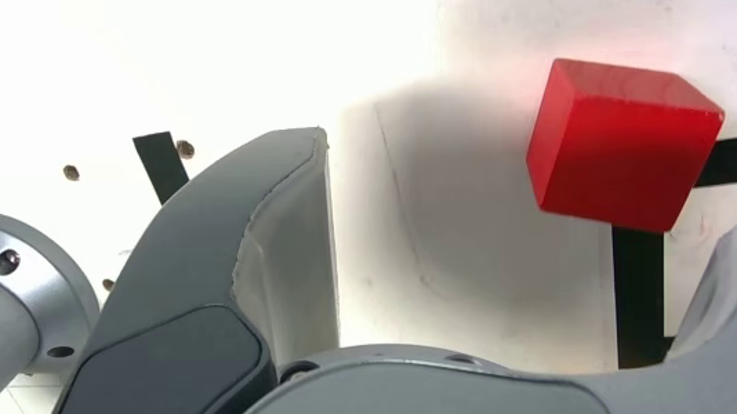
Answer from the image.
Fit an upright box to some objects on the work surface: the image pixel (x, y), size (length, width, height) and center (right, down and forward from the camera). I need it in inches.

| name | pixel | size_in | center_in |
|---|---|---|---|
| red cube | [612, 144] | [1.7, 1.6, 1.5] | [3.1, -0.9, 7.2] |

